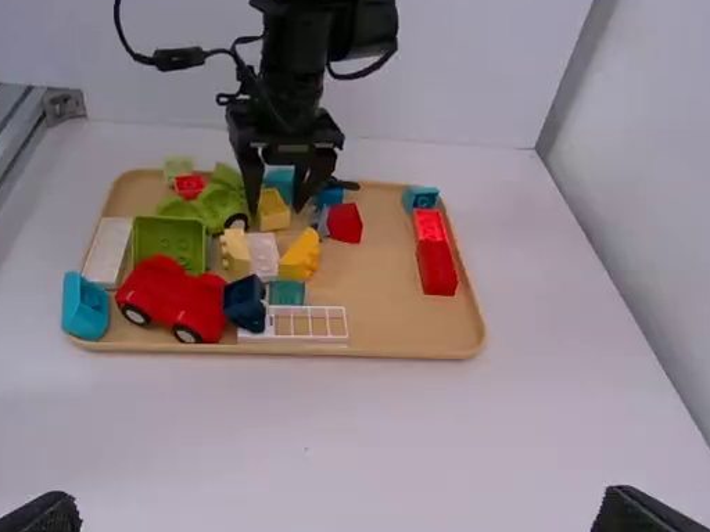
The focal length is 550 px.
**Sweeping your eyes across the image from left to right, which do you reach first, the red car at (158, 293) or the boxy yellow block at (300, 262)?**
the red car

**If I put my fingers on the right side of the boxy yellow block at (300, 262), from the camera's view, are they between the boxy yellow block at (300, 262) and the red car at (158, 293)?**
no

